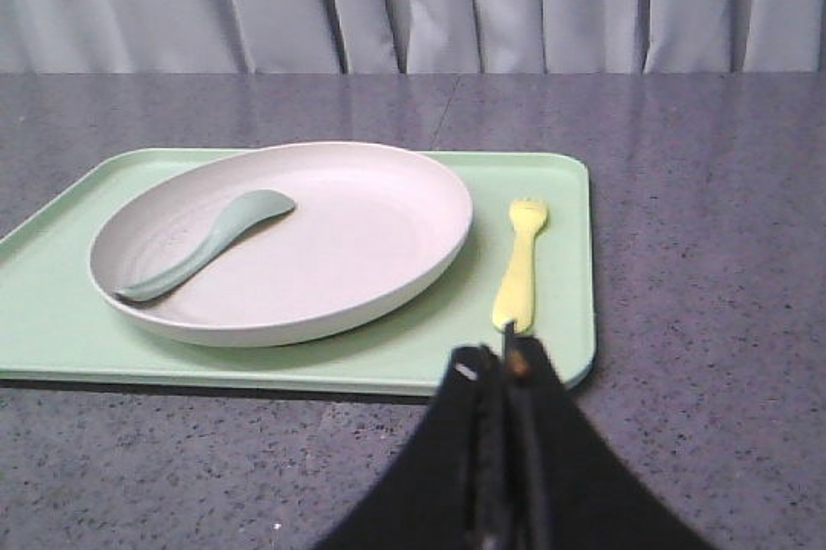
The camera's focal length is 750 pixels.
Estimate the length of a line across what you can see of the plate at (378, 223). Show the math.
Physical size ≈ 21.2 cm
Edges: (92, 280), (471, 209)
Size in the image = √((471 - 92)² + (280 - 209)²) = 386 px
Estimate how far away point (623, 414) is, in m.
0.345
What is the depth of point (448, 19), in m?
0.781
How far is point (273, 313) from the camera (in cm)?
41.9
